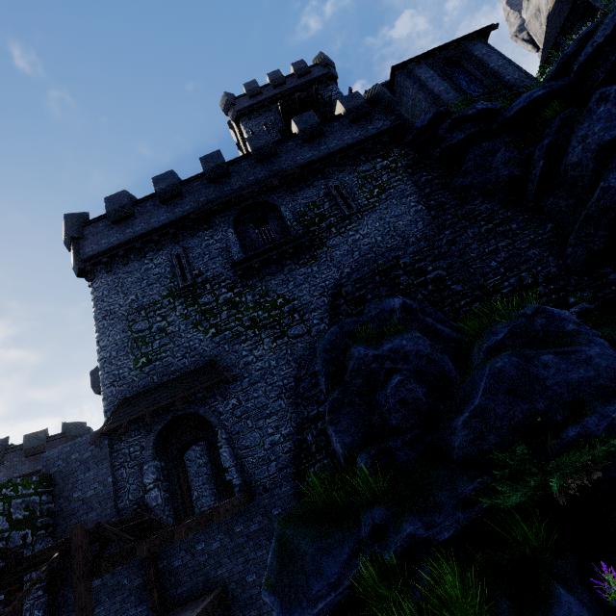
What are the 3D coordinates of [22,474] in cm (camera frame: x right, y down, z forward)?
(-2303, 1348, 2486)

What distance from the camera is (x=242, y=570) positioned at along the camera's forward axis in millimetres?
10641

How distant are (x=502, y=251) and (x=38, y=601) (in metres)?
21.8

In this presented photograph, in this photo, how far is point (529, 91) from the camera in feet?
47.7

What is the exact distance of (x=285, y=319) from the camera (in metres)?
14.3

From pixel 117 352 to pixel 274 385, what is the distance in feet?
26.3

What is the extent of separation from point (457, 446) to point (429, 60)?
23.4 m

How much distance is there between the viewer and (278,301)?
14672mm

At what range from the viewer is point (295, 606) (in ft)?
20.0

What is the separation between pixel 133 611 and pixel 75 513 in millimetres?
4225

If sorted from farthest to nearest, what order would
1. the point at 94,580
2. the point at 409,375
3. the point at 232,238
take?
the point at 232,238 > the point at 94,580 > the point at 409,375

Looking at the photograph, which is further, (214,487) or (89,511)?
(214,487)

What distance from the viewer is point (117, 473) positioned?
41.5 ft

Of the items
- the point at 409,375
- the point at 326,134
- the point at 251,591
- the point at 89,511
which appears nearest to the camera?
the point at 409,375

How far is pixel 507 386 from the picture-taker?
6988 millimetres

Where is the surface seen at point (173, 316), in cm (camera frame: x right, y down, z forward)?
(-663, 40, 1520)

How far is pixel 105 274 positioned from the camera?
55.4 ft

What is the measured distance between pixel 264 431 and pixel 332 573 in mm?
6699

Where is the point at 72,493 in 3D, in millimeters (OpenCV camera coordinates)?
(-9533, 7505, 12477)

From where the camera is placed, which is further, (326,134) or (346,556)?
(326,134)

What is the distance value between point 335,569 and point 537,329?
7.74 metres

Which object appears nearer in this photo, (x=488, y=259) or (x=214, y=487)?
(x=488, y=259)

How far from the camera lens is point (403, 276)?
13648 mm
